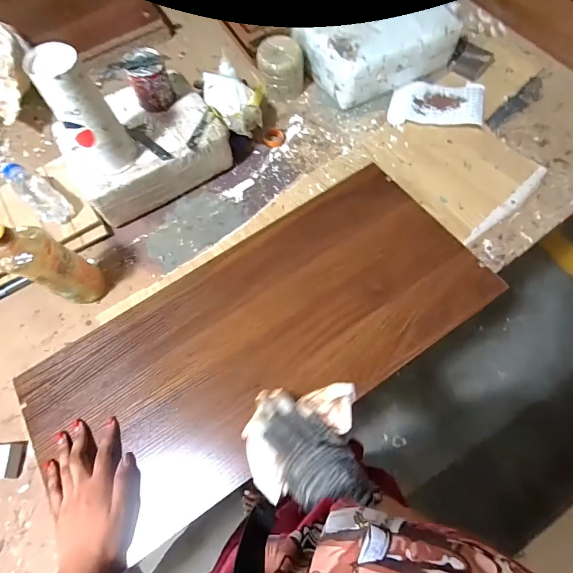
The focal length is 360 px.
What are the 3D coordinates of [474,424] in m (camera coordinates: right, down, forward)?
(0.681, 0.501, 1.313)

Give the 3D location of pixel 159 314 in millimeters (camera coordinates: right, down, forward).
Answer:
(-206, 45, 584)

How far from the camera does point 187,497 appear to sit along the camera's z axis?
1.561 feet

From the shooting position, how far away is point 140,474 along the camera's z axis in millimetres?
490

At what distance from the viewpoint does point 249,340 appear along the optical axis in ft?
1.822

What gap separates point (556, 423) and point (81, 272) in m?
1.676

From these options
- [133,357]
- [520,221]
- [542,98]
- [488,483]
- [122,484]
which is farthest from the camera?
[488,483]

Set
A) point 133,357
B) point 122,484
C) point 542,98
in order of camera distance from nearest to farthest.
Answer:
point 122,484
point 133,357
point 542,98

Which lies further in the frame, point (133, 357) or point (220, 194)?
point (220, 194)

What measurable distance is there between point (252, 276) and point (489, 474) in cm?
120.4

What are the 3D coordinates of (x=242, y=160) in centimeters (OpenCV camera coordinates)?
(-8.9, -25.8, 73.9)

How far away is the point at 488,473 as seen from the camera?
125.7 centimetres

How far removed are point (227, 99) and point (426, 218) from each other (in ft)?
1.378

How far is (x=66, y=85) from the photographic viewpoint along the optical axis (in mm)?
461

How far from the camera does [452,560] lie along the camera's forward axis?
205 mm

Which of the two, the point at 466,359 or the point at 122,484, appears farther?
the point at 466,359

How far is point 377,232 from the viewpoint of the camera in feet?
1.996

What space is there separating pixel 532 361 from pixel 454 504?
655 mm

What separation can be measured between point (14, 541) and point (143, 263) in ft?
1.401

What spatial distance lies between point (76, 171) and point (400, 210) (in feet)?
1.793

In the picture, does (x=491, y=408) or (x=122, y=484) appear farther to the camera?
(x=491, y=408)

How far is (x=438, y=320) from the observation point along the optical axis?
54.0 centimetres

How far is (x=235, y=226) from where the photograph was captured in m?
0.673
